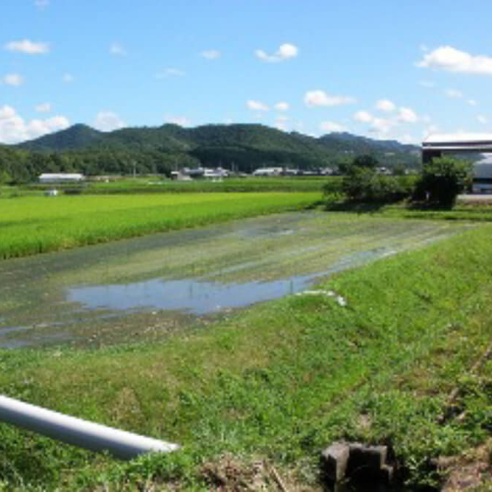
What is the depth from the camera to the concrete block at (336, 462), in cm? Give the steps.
Edge pixels: (335, 441), (335, 483)
Physical span across the line of sight ~ 33.4 cm
Apparent span = 483 - 441 = 42 px
Focal length ~ 630 px
Depth = focal length * physical span / apparent span = 630 * 33.4 / 42 = 501.0 cm
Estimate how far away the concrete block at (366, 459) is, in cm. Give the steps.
Edge pixels: (349, 457), (387, 457)
Physical span across the line of sight ~ 31.0 cm
Apparent span = 387 - 349 = 38 px
Depth = focal length * physical span / apparent span = 630 * 31.0 / 38 = 513.9 cm
